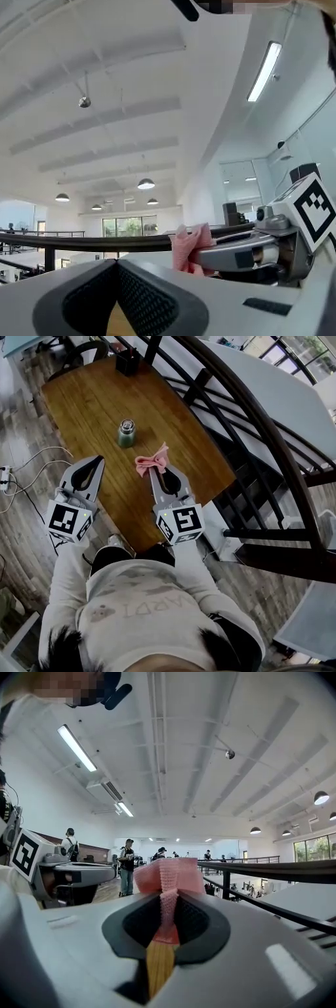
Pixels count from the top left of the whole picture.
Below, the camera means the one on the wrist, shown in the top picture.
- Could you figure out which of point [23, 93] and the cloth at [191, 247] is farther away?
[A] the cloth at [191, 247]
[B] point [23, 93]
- B
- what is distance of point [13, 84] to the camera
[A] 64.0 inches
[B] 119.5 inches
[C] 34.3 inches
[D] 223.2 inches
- A
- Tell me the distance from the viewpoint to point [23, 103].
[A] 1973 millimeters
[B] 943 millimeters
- A
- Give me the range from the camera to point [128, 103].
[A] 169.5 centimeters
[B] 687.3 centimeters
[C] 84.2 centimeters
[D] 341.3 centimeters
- D
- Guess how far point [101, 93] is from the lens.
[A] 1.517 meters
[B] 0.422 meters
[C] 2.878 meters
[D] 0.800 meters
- C
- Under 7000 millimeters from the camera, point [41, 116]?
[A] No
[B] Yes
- B
